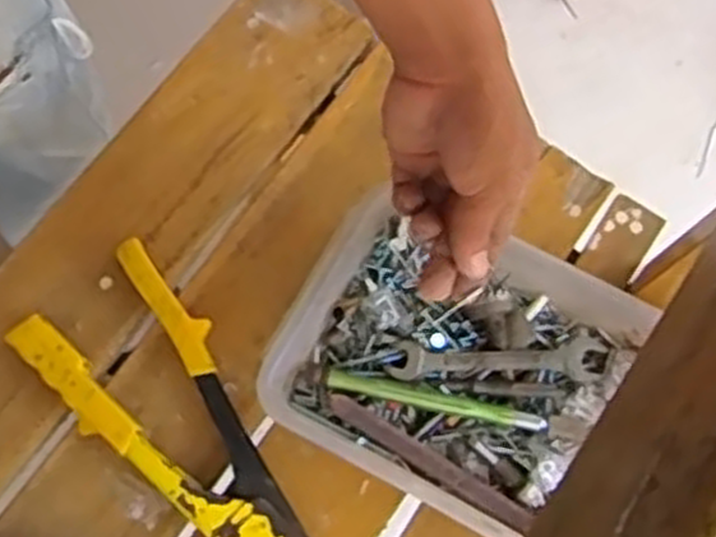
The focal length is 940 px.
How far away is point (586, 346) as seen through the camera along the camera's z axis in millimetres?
587

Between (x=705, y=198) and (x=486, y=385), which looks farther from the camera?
(x=705, y=198)

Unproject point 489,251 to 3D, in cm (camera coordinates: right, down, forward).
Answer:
(7.5, -0.9, 52.8)

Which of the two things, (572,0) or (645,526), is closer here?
(645,526)

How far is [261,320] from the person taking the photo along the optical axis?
0.618m

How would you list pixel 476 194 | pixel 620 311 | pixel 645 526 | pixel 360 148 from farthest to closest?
1. pixel 360 148
2. pixel 620 311
3. pixel 476 194
4. pixel 645 526

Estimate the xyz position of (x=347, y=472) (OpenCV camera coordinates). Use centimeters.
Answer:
(-0.6, 12.8, 59.5)

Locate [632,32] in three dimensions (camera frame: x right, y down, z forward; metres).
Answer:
(0.352, -0.303, 1.179)

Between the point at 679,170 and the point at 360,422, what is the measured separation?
715 mm

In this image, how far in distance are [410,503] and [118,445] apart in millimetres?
181

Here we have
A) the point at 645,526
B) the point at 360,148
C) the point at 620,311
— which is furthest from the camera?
the point at 360,148

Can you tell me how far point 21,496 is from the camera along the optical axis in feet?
1.902

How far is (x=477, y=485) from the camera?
0.564 m

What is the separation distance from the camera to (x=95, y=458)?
0.588 m

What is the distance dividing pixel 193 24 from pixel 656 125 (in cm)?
60.1

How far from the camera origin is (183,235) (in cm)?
63.5

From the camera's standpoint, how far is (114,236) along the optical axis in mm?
630

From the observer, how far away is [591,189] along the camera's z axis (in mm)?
653

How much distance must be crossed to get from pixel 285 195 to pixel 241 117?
0.209ft

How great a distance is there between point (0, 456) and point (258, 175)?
242mm

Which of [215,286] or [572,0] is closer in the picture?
[215,286]

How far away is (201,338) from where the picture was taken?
0.596m

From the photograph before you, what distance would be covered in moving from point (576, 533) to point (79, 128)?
55.4cm
